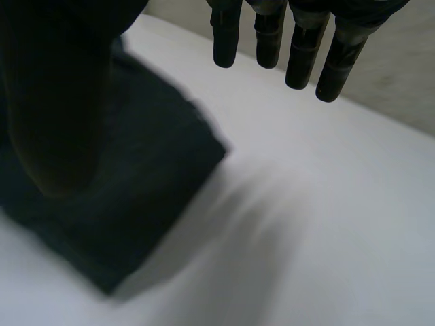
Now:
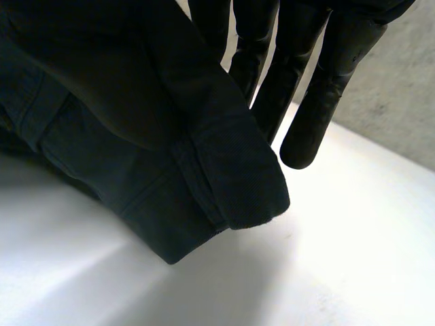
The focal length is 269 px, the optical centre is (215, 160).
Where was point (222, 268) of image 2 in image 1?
[228, 250]
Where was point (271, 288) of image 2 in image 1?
[271, 265]
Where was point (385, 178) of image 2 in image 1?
[387, 152]
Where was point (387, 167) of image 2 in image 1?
[390, 140]
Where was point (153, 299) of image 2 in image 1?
[171, 279]
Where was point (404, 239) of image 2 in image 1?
[400, 212]
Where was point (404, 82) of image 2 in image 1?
[410, 51]
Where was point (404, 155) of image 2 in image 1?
[410, 126]
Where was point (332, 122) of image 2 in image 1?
[337, 96]
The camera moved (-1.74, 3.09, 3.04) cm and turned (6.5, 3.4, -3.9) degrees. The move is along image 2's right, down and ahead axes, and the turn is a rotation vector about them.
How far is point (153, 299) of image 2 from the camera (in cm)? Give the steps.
In image 1: (171, 279)
Lens distortion: small
Corrected for the turn = (171, 279) rotated by (-6.5, -3.4, 3.9) degrees = (142, 315)
Parallax in y = 315 - 299 = 16 px
Pixels from centre = 315 - 160 = 155 px
Depth = (focal length × move down - pixels from centre × move ahead) / parallax = (269 × 3.09 - 155 × 3.04) / 16 = (831.21 - 471.2) / 16 = 360.01 / 16 = 22.5 cm
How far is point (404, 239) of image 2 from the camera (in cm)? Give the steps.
In image 1: (400, 212)
Lens distortion: small
Corrected for the turn = (400, 212) rotated by (-6.5, -3.4, 3.9) degrees = (378, 254)
Parallax in x = 378 - 404 = -26 px
Pixels from centre = 378 - 215 = 163 px
Depth = (focal length × move right - pixels from centre × move ahead) / parallax = (269 × (-1.74) - 163 × 3.04) / (-26) = (-468.06 - 495.52) / (-26) = -963.58 / (-26) = 37.1 cm
